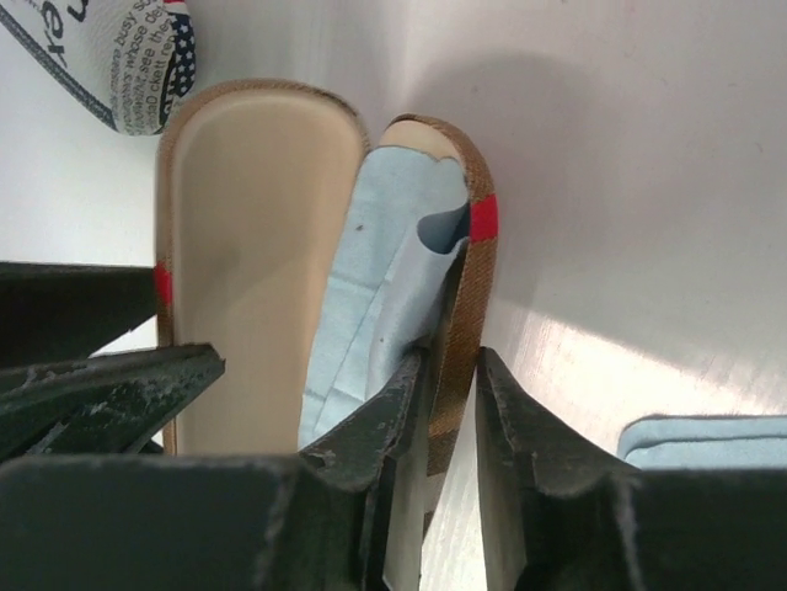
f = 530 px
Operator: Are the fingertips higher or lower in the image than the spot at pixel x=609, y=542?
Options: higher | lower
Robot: higher
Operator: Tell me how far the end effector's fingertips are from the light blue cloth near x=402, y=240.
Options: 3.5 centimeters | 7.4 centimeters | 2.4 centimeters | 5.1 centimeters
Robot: 3.5 centimeters
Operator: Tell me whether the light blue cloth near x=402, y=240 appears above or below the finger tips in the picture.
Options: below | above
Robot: above
